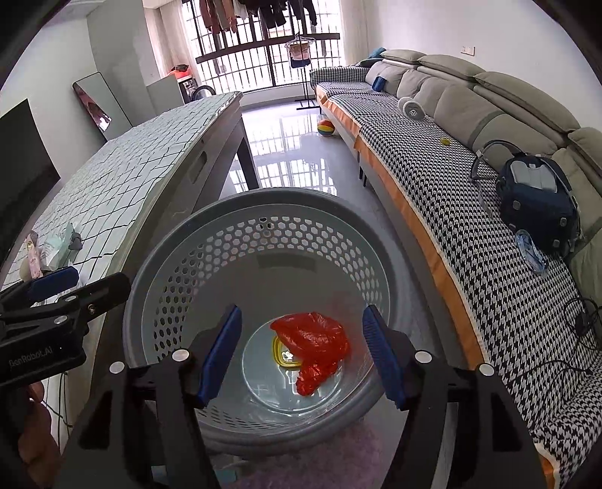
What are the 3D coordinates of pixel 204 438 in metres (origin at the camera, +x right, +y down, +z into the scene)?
(-0.062, 0.115, 0.102)

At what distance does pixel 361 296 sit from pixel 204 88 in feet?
11.92

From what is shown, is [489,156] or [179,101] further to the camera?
[179,101]

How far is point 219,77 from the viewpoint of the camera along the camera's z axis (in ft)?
9.09

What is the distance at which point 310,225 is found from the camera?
0.911 ft

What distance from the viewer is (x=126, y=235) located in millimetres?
202

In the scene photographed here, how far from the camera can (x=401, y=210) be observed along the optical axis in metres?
0.78

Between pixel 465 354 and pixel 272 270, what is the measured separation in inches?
20.49

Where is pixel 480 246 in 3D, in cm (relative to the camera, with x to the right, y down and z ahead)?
(47.0, -2.8, 47.6)

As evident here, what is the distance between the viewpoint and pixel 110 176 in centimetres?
36.7

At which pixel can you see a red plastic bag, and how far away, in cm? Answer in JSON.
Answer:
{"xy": [315, 342], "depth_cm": 30.4}

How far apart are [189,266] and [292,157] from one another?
5.752 feet

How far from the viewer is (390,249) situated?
184 millimetres

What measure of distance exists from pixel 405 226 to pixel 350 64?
329.4 centimetres

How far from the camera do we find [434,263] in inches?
23.39

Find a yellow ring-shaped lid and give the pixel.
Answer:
[280,353]

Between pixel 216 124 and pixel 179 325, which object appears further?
pixel 216 124

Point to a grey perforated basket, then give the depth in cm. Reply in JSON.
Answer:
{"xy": [263, 240], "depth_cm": 31.0}

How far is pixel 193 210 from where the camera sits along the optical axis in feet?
1.24

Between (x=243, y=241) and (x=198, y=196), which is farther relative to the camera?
(x=198, y=196)
